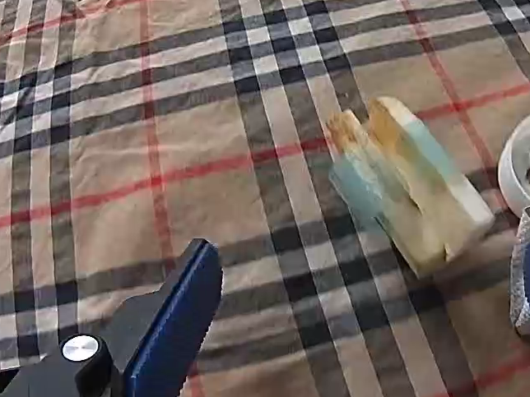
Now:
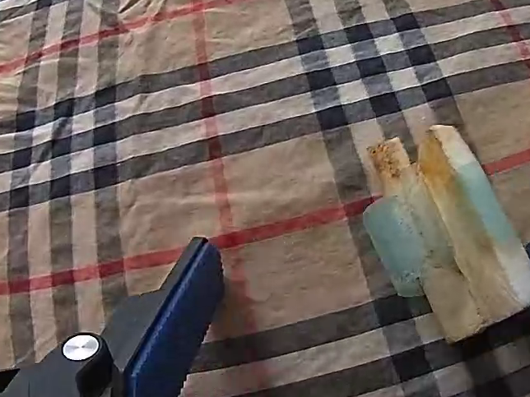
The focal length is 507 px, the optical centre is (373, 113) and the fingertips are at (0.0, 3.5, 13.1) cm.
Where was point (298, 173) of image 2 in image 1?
[215, 129]
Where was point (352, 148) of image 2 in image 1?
[262, 110]
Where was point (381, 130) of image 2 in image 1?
[286, 95]
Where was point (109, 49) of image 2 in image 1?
[67, 31]
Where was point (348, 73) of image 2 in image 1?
[263, 50]
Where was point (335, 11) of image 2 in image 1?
out of view
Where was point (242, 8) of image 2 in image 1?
out of view
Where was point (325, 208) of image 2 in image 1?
[234, 155]
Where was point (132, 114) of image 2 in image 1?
[85, 83]
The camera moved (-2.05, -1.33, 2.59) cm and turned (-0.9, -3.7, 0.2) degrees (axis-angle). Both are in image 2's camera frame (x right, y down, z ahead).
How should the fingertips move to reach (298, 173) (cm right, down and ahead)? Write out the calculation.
In image 1: (215, 129)
Lens distortion: small
Without the rotation = (215, 129) rotated by (0.9, 3.7, -0.2) degrees = (250, 121)
Shift in y = 121 - 173 = -52 px
Pixels from centre = 121 - 113 = 8 px
Depth = (focal length × move down - pixels from centre × move ahead) / shift = (507 × (-1.33) - 8 × 2.59) / (-52) = (-674.31 - 20.72) / (-52) = -695.03 / (-52) = 13.4 cm
Right of the camera = (x - centre x) × depth / focal length = (298 - 373) × 13.4 / 507 = -2.0 cm
Down from the camera = (y - centre y) × depth / focal length = (173 - 113) × 13.4 / 507 = 1.6 cm
From the fingertips = (right, down, depth) - fingertips = (-2.0, 1.6, 13.4) - (0.0, 3.5, 13.1) = (-2.0, -1.9, 0.3) cm
Between the fingers? maybe
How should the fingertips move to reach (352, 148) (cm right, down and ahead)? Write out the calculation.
In image 1: (262, 110)
Lens distortion: small
Without the rotation = (262, 110) rotated by (0.9, 3.7, -0.2) degrees = (296, 102)
Shift in x = 296 - 352 = -56 px
Pixels from centre = 296 - 373 = -77 px
Depth = (focal length × move right - pixels from centre × move ahead) / shift = (507 × (-2.05) - (-77) × 2.59) / (-56) = (-1039.35 - (-199.43)) / (-56) = -839.92 / (-56) = 15.0 cm
Right of the camera = (x - centre x) × depth / focal length = (352 - 373) × 15.0 / 507 = -0.6 cm
Down from the camera = (y - centre y) × depth / focal length = (148 - 113) × 15.0 / 507 = 1.0 cm
From the fingertips = (right, down, depth) - fingertips = (-0.6, 1.0, 15.0) - (0.0, 3.5, 13.1) = (-0.6, -2.5, 1.9) cm
Between the fingers? no
